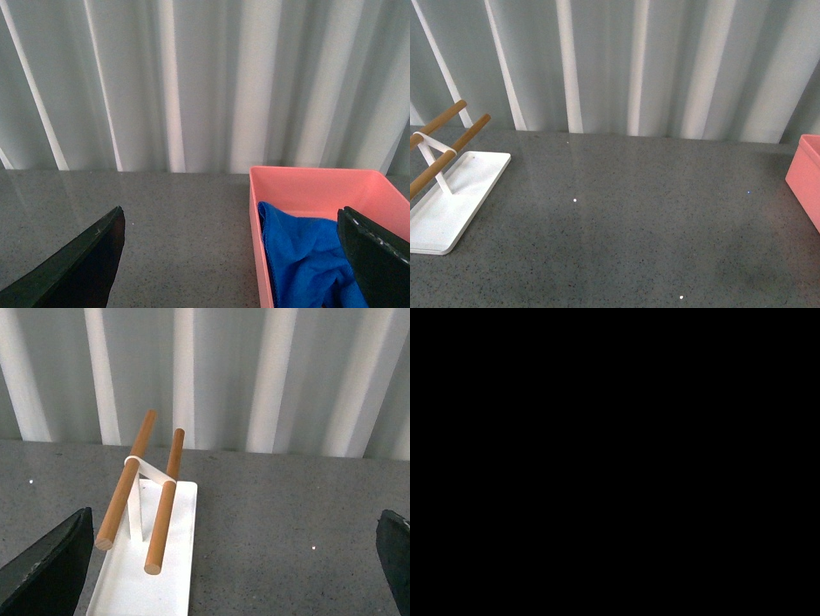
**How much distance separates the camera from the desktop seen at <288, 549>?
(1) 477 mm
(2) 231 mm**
(1) 477 mm

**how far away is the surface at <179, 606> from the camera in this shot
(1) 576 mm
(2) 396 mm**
(2) 396 mm

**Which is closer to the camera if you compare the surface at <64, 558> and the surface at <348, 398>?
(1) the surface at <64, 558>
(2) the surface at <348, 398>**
(1) the surface at <64, 558>

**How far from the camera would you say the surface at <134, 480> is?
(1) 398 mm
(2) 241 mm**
(1) 398 mm

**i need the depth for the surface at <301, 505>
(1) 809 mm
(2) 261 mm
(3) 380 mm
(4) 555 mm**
(4) 555 mm

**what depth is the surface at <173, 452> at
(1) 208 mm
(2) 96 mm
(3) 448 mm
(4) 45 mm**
(3) 448 mm

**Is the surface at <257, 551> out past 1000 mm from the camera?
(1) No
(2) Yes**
(1) No

